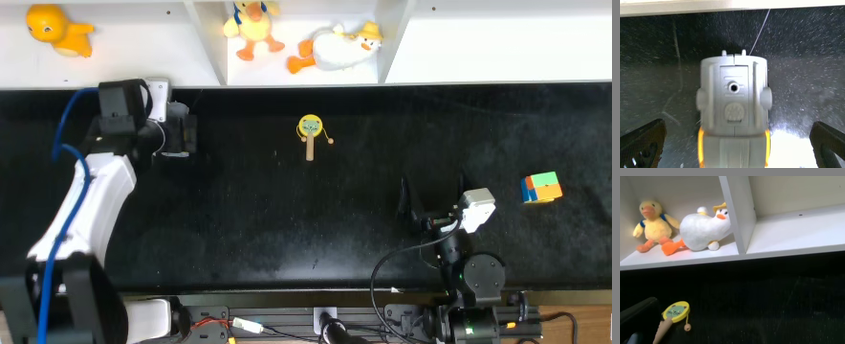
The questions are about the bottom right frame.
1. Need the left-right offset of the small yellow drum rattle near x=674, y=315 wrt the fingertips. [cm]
Left 13.9 cm.
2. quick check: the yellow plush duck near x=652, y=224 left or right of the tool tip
Left.
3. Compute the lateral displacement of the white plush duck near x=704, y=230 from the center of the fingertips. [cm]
Left 9.4 cm.
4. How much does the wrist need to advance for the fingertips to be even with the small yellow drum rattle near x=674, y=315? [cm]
12.2 cm.
